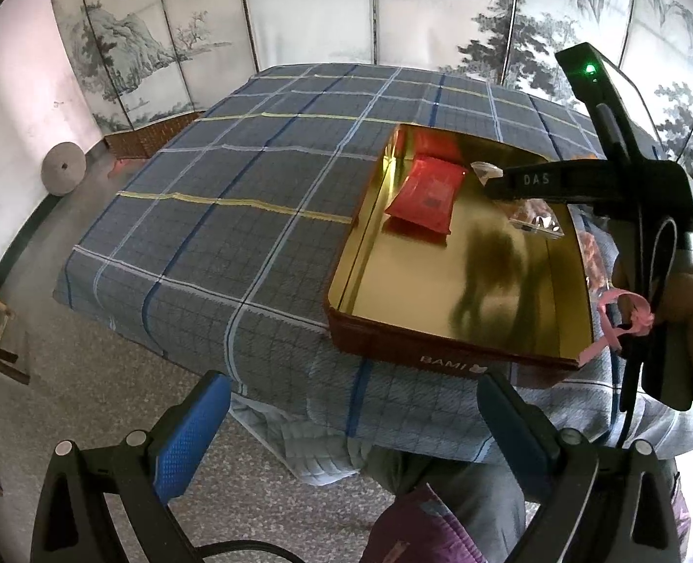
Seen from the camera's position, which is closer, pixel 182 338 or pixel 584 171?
pixel 584 171

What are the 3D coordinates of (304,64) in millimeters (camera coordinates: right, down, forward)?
(-112, -557, 627)

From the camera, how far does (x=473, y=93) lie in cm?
47.7

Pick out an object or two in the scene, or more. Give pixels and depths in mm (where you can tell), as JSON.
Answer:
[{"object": "round stone", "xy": [62, 169]}, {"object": "plaid table", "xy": [238, 189], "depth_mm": 318}]

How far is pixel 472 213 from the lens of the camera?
0.898 feet

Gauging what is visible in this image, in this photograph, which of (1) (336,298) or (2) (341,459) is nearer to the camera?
(1) (336,298)

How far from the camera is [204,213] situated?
0.978 feet

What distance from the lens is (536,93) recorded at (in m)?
0.810

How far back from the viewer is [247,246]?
0.264 m

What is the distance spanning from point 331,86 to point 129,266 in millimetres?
478

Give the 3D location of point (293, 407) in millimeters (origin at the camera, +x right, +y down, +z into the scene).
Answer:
(-41, 96, 214)

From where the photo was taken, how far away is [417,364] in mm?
185

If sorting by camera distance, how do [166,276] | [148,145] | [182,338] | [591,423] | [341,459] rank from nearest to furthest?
[591,423]
[182,338]
[166,276]
[341,459]
[148,145]

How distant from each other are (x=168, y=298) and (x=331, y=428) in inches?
7.04

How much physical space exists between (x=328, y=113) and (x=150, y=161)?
303 millimetres

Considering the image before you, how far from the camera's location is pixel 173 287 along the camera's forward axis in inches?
9.59

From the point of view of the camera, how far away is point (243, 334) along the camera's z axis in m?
0.213

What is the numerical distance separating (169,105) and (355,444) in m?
1.786
